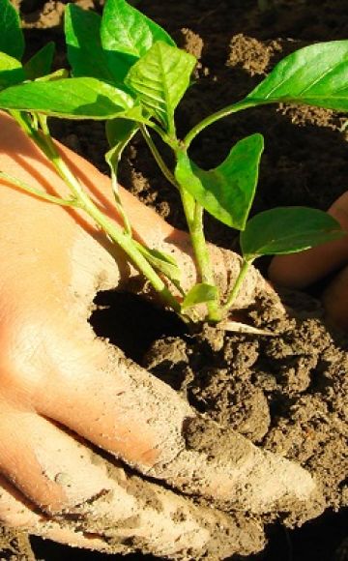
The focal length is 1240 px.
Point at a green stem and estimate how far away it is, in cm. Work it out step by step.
Pixel: (99, 215)
Edge pixels: (19, 116), (178, 311)
Span in the image = √((178 - 19)² + (311 - 116)²) = 252 px
True span ≈ 8.0 cm
Distance from the camera = focal length × true span / span in the image = 1240 × 8.0 / 252 = 39.4 cm
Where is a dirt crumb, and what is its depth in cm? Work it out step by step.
Pixel: (251, 53)
Edge pixels: (229, 52), (279, 50)
Span in the image = √((279 - 229)² + (52 - 50)²) = 50 px
True span ≈ 2.2 cm
Distance from the camera = focal length × true span / span in the image = 1240 × 2.2 / 50 = 54.6 cm
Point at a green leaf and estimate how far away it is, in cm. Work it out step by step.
Pixel: (287, 231)
Edge pixels: (241, 239), (338, 223)
Span in the image = √((338 - 241)² + (239 - 223)²) = 98 px
True span ≈ 3.3 cm
Distance from the camera = focal length × true span / span in the image = 1240 × 3.3 / 98 = 41.8 cm
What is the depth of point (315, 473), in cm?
42.2
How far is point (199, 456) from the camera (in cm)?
39.9
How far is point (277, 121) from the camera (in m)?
0.504
